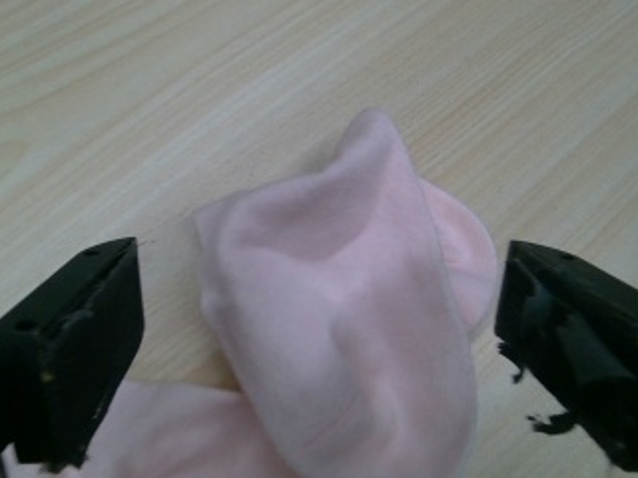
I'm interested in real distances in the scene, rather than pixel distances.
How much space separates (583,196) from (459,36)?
0.084m

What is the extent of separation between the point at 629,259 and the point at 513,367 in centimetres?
6.4

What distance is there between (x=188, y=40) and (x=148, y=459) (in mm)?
157

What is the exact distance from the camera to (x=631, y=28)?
8.15 inches

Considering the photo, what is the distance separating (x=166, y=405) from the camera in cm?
13.3

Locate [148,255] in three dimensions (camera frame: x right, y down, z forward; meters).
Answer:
(-0.059, 0.006, 0.146)

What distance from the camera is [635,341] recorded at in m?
0.066

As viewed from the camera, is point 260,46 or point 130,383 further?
point 260,46

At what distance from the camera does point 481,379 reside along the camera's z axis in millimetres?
148

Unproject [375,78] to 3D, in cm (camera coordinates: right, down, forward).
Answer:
(2.3, -6.6, 18.0)

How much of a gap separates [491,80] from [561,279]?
134 millimetres

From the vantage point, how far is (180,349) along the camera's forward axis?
138mm

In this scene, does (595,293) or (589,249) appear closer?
(595,293)

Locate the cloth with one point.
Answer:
(337, 319)

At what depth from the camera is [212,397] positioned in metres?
0.135

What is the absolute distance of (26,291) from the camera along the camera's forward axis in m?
0.137

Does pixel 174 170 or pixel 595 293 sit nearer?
pixel 595 293

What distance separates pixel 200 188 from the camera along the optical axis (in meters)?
0.156
